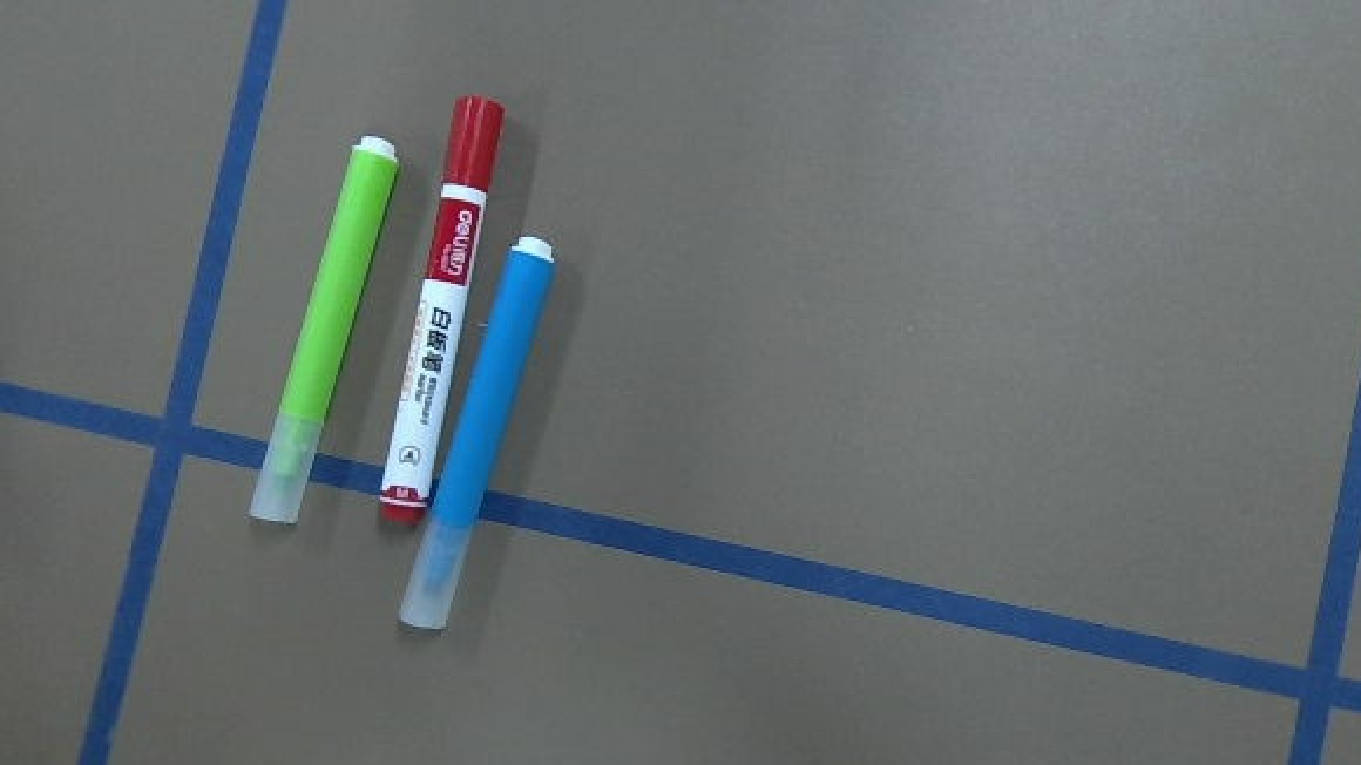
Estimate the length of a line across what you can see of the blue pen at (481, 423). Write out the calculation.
Actual span ≈ 13.3 cm
Endpoints: (420, 625), (538, 239)
Apparent span = √((538 − 420)² + (625 − 239)²) = 404 px
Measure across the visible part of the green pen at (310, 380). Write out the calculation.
Actual span ≈ 13.4 cm
Endpoints: (271, 520), (380, 139)
Apparent span = √((380 − 271)² + (520 − 139)²) = 396 px
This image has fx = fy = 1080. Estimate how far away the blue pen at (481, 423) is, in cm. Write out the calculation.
Depth = focal length × actual span ÷ apparent span = 1080 × 13.3 ÷ 404 = 35.6 cm
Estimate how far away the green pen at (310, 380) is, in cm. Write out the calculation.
Depth = focal length × actual span ÷ apparent span = 1080 × 13.4 ÷ 396 = 36.5 cm
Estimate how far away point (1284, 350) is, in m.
0.362
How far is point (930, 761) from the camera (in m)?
0.357
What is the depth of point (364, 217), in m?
0.368
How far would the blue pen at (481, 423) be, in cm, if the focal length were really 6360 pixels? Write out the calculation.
Depth = focal length × actual span ÷ apparent span = 6360 × 13.3 ÷ 404 = 209.4 cm
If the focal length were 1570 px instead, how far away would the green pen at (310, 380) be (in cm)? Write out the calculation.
Depth = focal length × actual span ÷ apparent span = 1570 × 13.4 ÷ 396 = 53.1 cm
